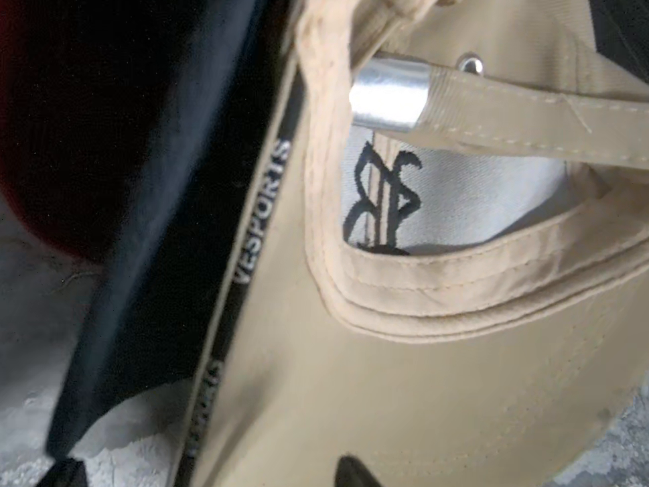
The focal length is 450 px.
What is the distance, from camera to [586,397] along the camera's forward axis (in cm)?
19.5

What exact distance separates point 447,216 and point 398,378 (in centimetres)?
5.7

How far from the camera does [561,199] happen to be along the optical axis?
189mm

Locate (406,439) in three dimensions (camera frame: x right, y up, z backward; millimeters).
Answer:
(25, -63, -169)

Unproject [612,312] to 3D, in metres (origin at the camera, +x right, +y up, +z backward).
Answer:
(0.094, -0.022, -0.186)

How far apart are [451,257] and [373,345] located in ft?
0.152

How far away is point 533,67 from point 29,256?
169 mm

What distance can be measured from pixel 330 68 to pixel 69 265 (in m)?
0.111

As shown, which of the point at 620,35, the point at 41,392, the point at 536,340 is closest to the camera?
the point at 41,392

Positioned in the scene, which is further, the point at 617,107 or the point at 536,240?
the point at 536,240

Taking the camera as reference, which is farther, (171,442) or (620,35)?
(620,35)

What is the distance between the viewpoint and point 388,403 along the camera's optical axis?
157 mm

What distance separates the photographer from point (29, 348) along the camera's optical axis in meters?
0.126

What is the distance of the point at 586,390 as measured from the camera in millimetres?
194

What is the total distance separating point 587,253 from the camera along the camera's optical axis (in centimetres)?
18.1

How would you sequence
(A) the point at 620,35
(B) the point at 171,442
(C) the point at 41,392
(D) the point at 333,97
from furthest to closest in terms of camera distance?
(A) the point at 620,35 > (B) the point at 171,442 > (C) the point at 41,392 > (D) the point at 333,97

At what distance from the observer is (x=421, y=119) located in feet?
0.448

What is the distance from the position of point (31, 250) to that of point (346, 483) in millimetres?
115

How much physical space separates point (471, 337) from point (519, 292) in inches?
0.95

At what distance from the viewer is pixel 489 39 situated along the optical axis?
0.151 m

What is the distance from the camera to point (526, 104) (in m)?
0.147

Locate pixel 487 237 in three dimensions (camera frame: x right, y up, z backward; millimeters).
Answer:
(54, 2, -178)

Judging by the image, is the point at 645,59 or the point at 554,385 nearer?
the point at 554,385
